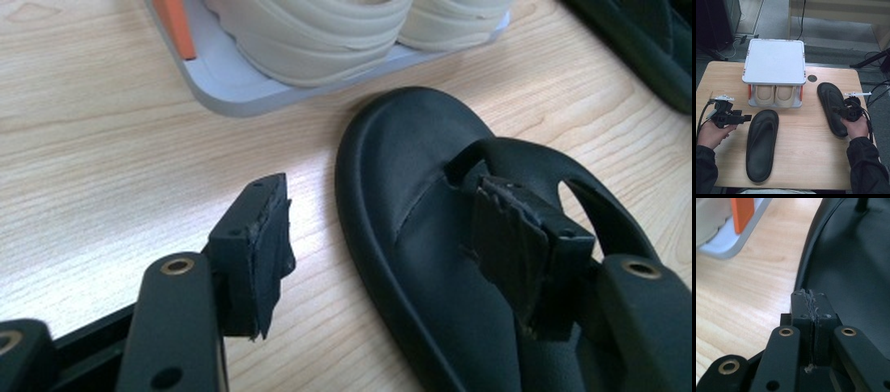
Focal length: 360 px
Does the flip-flop at (425, 245) lie beyond 66 mm of the camera? -> Yes
If you measured from the camera, would the spot at pixel (26, 26) or the spot at pixel (65, 315) be closer? -> The spot at pixel (65, 315)
Nearer to camera: the spot at pixel (447, 183), or the spot at pixel (444, 297)? -> The spot at pixel (444, 297)
